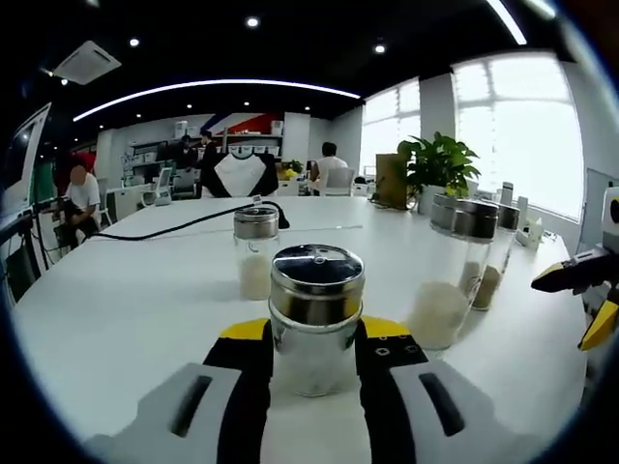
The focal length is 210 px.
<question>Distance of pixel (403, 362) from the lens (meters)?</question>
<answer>roughly 0.06 m</answer>
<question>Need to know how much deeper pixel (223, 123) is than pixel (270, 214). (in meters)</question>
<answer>roughly 4.03 m</answer>
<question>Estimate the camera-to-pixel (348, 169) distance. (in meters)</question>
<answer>roughly 2.50 m</answer>
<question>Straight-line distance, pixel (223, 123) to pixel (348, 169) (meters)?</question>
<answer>roughly 3.74 m</answer>
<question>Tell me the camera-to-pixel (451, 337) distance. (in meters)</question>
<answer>roughly 0.12 m</answer>
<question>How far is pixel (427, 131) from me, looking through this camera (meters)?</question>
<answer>roughly 2.31 m</answer>
